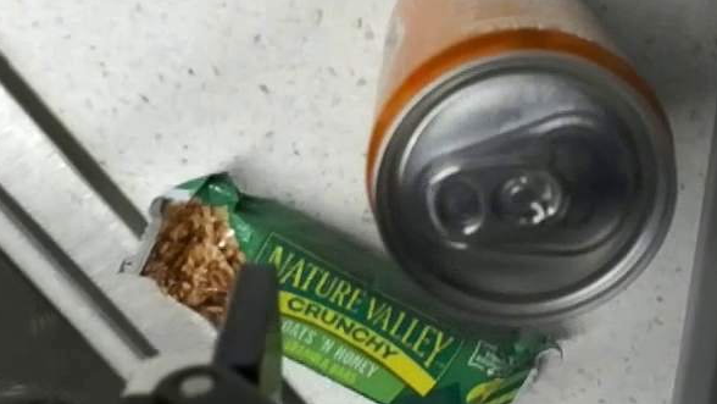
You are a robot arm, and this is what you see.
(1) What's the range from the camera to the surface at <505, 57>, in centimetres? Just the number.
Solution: 15.3
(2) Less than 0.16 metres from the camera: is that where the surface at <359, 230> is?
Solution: Nope
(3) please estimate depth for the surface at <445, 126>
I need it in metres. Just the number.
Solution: 0.156
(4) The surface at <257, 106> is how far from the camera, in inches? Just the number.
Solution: 10.4
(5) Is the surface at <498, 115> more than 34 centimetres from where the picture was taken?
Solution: Nope
